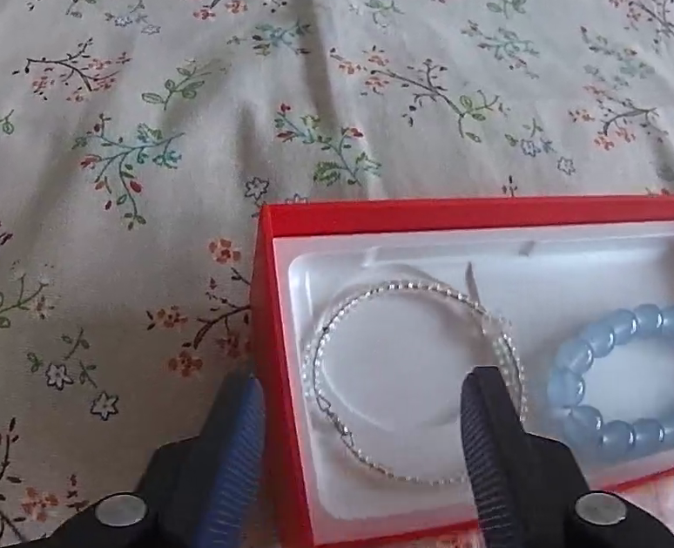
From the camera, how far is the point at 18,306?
0.206 meters

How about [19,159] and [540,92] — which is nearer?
[19,159]

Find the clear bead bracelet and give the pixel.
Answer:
(411, 385)

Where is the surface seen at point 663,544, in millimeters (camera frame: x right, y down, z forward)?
(41, 35, 68)

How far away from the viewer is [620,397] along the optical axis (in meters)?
0.184

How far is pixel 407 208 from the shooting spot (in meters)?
0.184

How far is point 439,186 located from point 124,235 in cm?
12.5

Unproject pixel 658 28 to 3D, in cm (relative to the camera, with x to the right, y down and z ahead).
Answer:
(21.8, -16.3, 36.9)

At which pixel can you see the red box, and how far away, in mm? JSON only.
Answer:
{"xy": [542, 213], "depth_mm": 198}

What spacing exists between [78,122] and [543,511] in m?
0.243

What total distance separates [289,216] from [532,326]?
0.083 meters

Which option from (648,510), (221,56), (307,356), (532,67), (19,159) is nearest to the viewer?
(307,356)

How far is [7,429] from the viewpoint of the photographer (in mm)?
184

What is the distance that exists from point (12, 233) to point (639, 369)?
22.9 cm

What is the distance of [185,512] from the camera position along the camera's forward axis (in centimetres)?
8.1

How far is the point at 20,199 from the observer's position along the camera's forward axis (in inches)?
9.03

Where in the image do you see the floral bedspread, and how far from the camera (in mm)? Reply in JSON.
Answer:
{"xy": [106, 19], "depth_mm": 308}

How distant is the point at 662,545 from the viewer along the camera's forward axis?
68 millimetres

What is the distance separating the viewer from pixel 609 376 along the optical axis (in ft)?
0.616

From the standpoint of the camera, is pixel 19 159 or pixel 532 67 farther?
pixel 532 67
